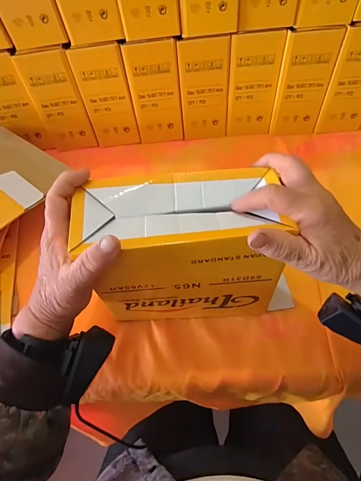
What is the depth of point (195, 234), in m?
0.312
